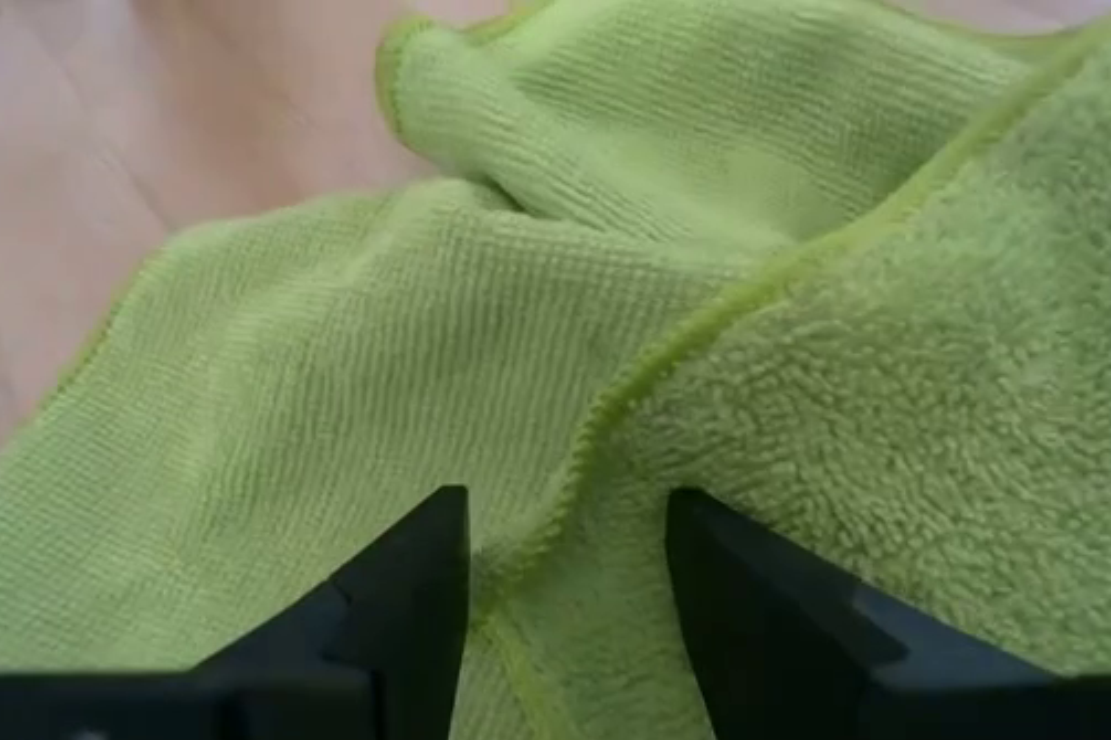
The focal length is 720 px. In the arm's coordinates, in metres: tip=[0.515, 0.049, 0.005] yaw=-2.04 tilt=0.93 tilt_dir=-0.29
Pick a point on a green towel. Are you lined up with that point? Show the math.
Green towel: pixel (798, 272)
Spot straight below the gripper: (592, 532)
Offset right in the picture: about 0.036 m
Offset up in the picture: about 0.032 m
Picture right, in the arm's axes = (cos(yaw), sin(yaw)) = (cos(-2.04), sin(-2.04)) = (-0.452, -0.892)
Picture up, in the arm's axes = (-sin(yaw), cos(yaw)) = (0.892, -0.452)
Move = offset right * picture right + offset up * picture up = 0.036 * (-0.452, -0.892) + 0.032 * (0.892, -0.452) = (0.012, -0.047) m
Goal = tip + move = (0.515, 0.049) + (0.012, -0.047) = (0.527, 0.002) m
Length of the move = sqrt(0.012^2 + (-0.047)^2) = 0.049 m
Lined up (within 0.02 m)? 0.049 >= 0.02, so no
